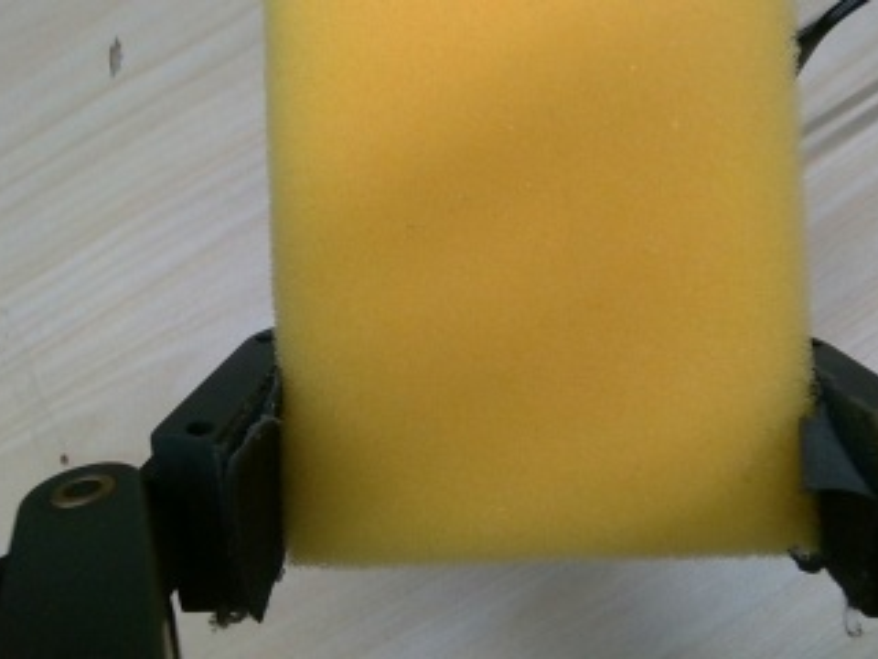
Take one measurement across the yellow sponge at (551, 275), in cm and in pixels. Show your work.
Real size ≈ 7.0 cm
Edges: (277, 284), (803, 267)
Size in pixels = sqrt((803 - 277)^2 + (284 - 267)^2) = 526 px
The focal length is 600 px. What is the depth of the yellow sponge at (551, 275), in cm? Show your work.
Depth = focal length * real size / size in pixels = 600 * 7.0 / 526 = 8.0 cm
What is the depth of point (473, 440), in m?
0.077
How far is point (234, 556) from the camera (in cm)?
6.8
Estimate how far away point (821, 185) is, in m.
0.182
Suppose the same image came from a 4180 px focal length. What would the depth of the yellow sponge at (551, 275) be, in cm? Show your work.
Depth = focal length * real size / size in pixels = 4180 * 7.0 / 526 = 55.6 cm
